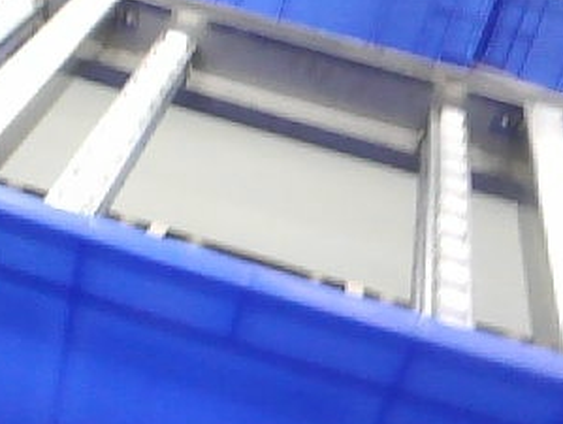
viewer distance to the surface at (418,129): 1061 millimetres
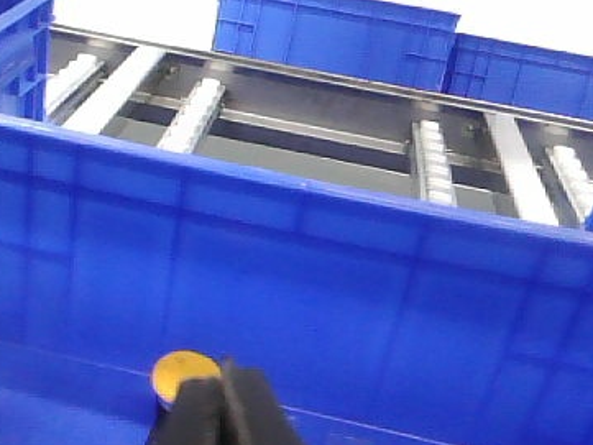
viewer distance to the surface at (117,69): 1011 millimetres
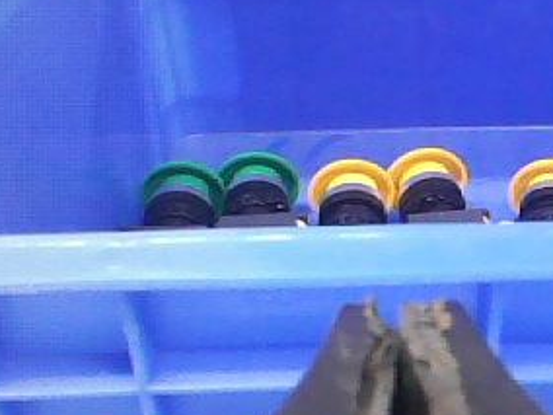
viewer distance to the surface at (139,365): 179 millimetres
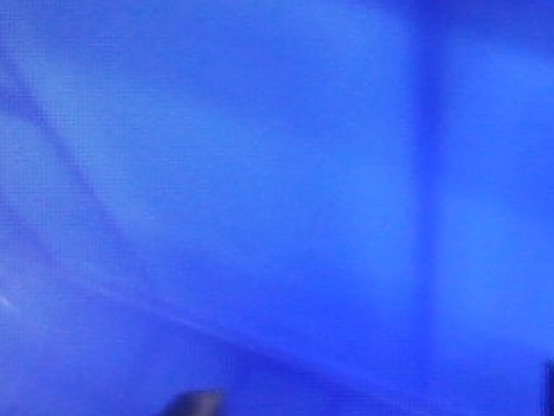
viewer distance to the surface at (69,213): 165 millimetres
